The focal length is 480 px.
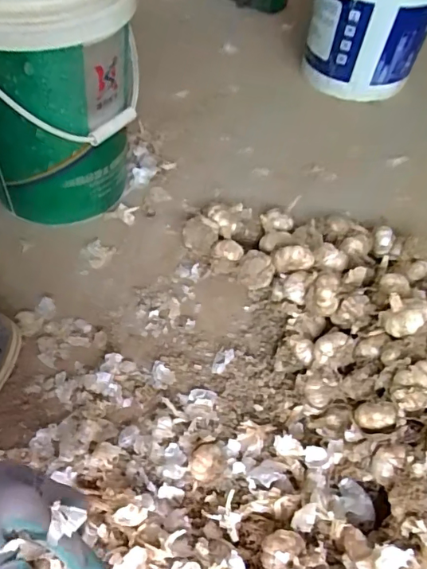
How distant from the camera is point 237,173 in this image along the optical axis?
1077 mm

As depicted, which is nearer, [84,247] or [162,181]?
[84,247]

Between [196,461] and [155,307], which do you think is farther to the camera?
[155,307]

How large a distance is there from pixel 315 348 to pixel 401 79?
0.894m

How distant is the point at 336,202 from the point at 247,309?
0.379 m

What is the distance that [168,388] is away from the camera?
689 millimetres

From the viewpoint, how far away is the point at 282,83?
4.255 ft

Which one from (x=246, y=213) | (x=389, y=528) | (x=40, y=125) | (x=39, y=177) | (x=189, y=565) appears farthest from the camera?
(x=246, y=213)

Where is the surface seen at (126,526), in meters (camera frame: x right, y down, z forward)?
(-0.103, 0.290, 0.528)

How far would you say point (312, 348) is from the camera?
700 mm

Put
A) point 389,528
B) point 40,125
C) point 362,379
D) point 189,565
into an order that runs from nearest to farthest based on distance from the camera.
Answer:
point 189,565, point 389,528, point 362,379, point 40,125

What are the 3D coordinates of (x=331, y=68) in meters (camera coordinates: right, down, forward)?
(0.265, -0.484, 1.291)

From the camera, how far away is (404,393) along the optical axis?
59.9 cm

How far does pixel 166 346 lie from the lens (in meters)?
0.744

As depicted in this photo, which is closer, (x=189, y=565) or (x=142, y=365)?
(x=189, y=565)

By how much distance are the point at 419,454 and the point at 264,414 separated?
0.197 m

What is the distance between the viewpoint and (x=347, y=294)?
742 mm

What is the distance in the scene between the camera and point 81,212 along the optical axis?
0.911 m

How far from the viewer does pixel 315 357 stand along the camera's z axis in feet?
2.285

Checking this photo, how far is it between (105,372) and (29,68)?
423 mm

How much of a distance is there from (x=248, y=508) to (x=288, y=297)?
1.104 ft

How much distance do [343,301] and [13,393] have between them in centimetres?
49.3

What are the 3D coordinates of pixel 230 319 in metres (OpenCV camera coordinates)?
(0.025, 0.063, 0.798)
